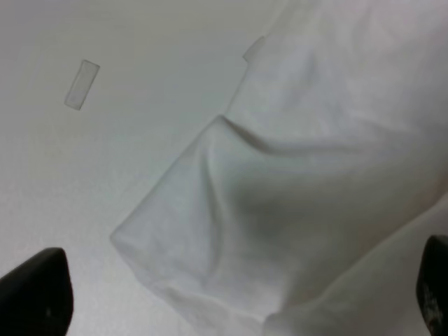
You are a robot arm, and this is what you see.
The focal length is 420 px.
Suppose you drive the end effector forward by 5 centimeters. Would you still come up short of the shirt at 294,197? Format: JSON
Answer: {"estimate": true}
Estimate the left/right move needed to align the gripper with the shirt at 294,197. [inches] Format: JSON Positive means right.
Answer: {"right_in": 1.3}
